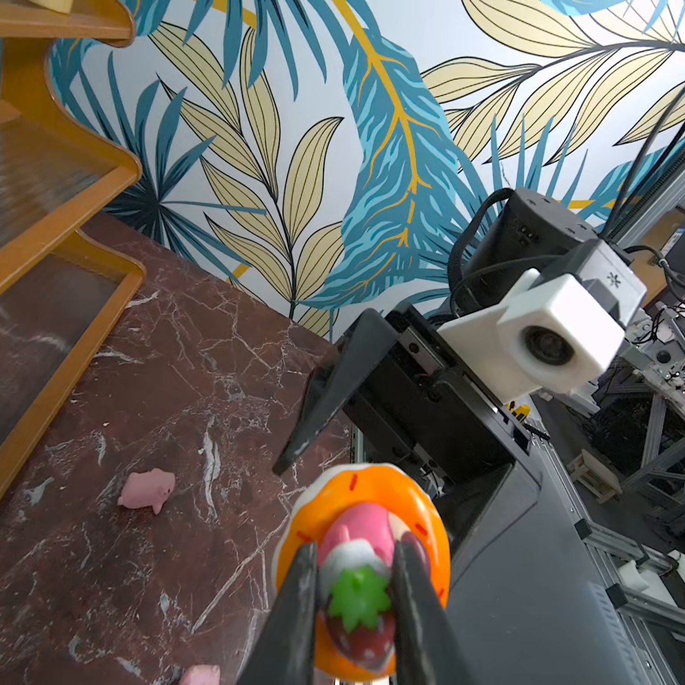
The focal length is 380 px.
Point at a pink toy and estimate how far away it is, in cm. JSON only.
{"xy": [147, 488], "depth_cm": 35.9}
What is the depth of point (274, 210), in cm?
70.4
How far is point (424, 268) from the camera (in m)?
0.75
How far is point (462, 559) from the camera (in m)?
0.16
